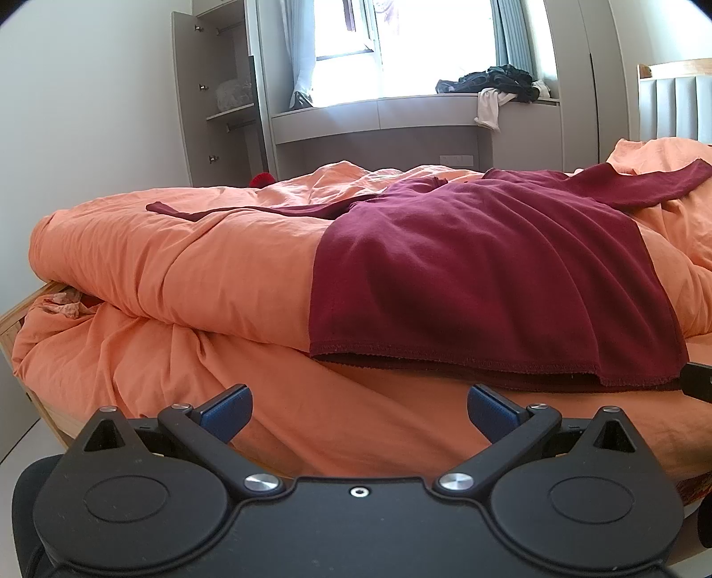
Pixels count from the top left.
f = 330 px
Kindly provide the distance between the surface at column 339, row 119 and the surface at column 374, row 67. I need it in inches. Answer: 31.0 inches.
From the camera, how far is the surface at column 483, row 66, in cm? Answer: 191.5 centimeters.
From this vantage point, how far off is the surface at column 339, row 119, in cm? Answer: 180.6 centimeters.
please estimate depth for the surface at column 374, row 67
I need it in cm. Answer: 208.2 centimeters.
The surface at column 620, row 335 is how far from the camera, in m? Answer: 0.273 meters.
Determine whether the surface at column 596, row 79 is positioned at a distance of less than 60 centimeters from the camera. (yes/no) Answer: No.
